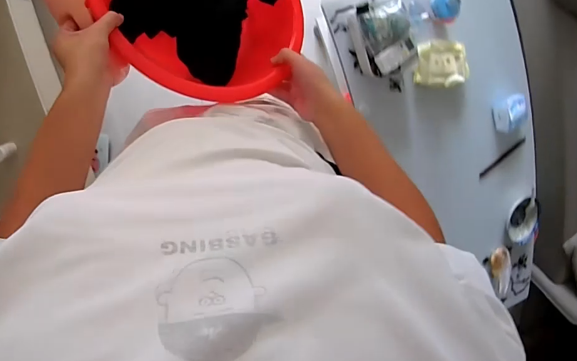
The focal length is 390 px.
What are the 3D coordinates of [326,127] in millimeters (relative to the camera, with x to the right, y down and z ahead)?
(55, -73, 541)

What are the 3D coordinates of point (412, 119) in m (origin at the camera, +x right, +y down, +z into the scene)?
(0.392, -0.181, 1.138)

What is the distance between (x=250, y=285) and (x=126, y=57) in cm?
36.4

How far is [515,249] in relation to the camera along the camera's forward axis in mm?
1266

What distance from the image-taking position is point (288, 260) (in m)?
0.246

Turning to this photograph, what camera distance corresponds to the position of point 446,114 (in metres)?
1.137

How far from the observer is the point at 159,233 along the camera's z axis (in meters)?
0.246

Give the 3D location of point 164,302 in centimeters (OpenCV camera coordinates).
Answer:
(-7.0, 7.2, 21.0)

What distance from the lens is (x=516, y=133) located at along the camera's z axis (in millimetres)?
1115

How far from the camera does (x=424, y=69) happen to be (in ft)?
3.373

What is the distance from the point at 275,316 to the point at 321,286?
0.037m

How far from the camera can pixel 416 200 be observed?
490 mm

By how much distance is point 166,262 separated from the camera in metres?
0.229

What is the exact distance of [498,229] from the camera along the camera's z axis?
1.244 m
